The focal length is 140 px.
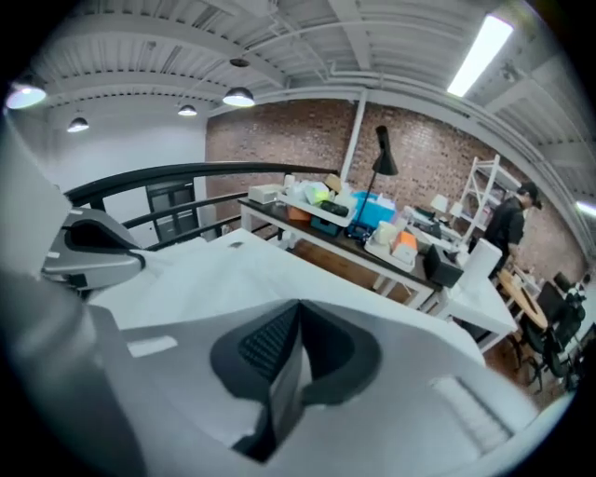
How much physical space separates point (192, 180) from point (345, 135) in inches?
232.05

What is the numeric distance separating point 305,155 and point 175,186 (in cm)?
519.2

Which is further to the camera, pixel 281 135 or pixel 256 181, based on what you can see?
pixel 256 181

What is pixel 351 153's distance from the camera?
2162mm

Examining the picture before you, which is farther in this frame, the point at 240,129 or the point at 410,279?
the point at 240,129

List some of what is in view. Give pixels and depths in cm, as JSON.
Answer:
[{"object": "pillowcase", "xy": [209, 279], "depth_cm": 30.1}]

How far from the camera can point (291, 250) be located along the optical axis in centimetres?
175.6

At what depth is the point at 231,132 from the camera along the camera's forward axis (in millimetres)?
3605

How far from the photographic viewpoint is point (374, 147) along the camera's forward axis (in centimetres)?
203.6

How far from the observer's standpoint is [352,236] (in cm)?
62.8

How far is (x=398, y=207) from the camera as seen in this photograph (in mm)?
2135

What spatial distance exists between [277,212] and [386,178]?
88.29 inches

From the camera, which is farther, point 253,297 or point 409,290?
point 409,290

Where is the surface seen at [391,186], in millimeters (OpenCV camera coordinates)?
(1572, -781, 2098)

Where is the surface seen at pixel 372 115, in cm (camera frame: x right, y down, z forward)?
(124.7, -203.0, 184.3)

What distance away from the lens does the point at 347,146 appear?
2.275 metres

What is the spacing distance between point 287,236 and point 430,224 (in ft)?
5.826

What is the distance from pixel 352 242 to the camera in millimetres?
602
